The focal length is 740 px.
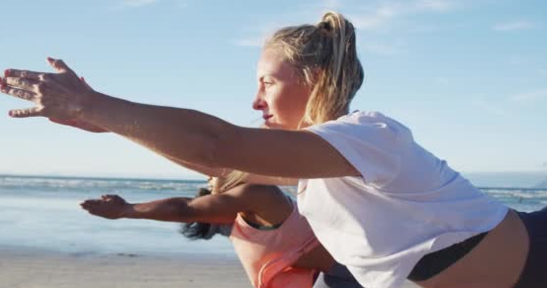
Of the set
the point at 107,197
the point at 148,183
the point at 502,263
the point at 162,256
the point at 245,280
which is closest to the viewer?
the point at 502,263

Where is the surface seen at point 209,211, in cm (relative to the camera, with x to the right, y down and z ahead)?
(-29, 30, 331)

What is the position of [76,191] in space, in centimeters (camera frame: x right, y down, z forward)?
(-672, 162, 2521)

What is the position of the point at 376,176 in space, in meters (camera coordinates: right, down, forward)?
(0.26, 0.08, 1.88)

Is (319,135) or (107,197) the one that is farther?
(107,197)

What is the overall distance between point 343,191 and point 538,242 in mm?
614

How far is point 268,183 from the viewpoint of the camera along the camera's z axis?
315cm

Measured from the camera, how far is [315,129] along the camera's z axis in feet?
5.92

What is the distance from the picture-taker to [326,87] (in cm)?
246

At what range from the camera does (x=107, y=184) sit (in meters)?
32.2

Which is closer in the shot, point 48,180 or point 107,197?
point 107,197

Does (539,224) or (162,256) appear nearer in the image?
(539,224)

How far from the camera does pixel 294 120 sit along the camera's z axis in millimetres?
2627

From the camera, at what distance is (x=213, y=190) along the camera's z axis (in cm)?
347

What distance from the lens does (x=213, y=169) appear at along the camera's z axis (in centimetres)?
325

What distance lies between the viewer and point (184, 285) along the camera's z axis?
6545 millimetres

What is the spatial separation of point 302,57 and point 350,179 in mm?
694

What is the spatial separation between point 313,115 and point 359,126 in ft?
1.88

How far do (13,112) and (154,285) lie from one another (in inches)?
197

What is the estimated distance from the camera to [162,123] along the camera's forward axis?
63.5 inches

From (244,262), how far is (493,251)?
149cm

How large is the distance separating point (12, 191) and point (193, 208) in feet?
75.0

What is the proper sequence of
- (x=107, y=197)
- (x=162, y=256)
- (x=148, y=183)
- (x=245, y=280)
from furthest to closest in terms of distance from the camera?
(x=148, y=183) → (x=162, y=256) → (x=245, y=280) → (x=107, y=197)
